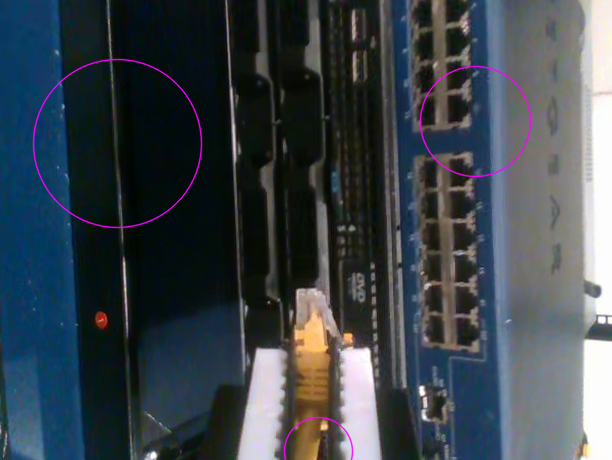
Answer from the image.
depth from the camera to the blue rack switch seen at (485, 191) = 26.9 centimeters
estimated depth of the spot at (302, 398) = 12.8 centimeters
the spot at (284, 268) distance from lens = 30.8 centimeters
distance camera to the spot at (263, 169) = 31.1 centimeters
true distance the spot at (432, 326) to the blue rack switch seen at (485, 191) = 6.7 centimeters
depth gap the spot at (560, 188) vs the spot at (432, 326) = 10.0 centimeters
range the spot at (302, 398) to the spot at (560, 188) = 31.0 centimeters
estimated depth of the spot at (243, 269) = 32.2 centimeters
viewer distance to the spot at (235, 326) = 32.8 centimeters
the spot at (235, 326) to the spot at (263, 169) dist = 8.4 centimeters
